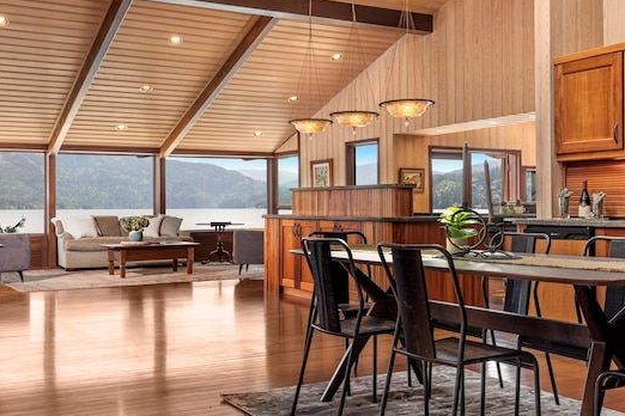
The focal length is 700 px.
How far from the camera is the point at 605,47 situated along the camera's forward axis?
539 centimetres

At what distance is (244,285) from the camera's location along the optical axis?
29.7 feet

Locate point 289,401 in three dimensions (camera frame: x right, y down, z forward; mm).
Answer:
(-119, 985, 3547)

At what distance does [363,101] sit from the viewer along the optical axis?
11304mm

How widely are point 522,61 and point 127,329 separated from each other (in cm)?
572

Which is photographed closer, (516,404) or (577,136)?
(516,404)

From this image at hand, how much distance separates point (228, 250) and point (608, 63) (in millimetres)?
9052

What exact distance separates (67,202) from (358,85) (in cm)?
577

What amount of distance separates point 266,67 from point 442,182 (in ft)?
11.2

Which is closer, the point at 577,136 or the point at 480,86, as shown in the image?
the point at 577,136

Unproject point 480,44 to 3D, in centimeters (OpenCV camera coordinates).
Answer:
(220, -214, 921)

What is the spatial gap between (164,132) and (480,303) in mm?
7461

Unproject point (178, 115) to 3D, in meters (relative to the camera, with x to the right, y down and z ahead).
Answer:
(-2.25, -1.57, 11.70)

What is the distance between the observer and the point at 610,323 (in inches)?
104

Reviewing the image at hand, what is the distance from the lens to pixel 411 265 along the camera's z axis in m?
2.73

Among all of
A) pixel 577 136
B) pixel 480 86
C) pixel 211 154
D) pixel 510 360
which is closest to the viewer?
pixel 510 360

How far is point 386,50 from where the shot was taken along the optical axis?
1080cm

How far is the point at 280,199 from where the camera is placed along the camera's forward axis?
1419 centimetres

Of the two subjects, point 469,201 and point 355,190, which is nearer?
point 355,190

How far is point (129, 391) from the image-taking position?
3.78 meters

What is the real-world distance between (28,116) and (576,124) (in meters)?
8.41

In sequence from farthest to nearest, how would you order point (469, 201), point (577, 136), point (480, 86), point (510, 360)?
point (469, 201) > point (480, 86) > point (577, 136) > point (510, 360)

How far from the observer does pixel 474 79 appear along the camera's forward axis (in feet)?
30.5
